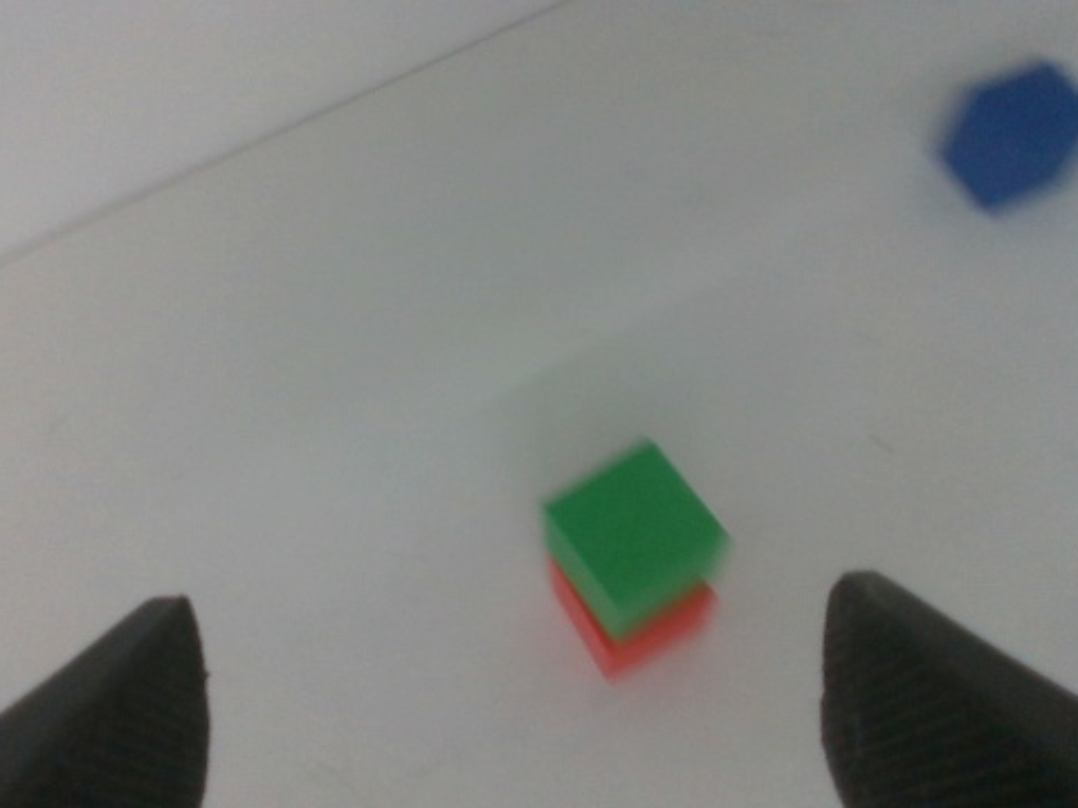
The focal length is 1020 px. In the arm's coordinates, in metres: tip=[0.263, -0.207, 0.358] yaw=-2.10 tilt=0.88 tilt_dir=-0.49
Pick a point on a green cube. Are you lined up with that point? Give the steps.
Green cube: pixel (634, 530)
Spot straight below the gripper: below the image
Error right in the image ≈ 0.036 m
Error up in the image ≈ 0.109 m
Image right, in the arm's axes = (cos(yaw), sin(yaw)) = (cos(-2.10), sin(-2.10)) = (-0.505, -0.863)
Image up, in the arm's axes = (-sin(yaw), cos(yaw)) = (0.863, -0.505)
Move = error right * image right + error up * image up = 0.036 * (-0.505, -0.863) + 0.109 * (0.863, -0.505) = (0.076, -0.086) m
Goal = tip + move = (0.263, -0.207) + (0.076, -0.086) = (0.339, -0.293) m
Distance to move = sqrt(0.076^2 + (-0.086)^2) = 0.115 m
Lined up (within 0.02 m)? 0.115 >= 0.02, so no
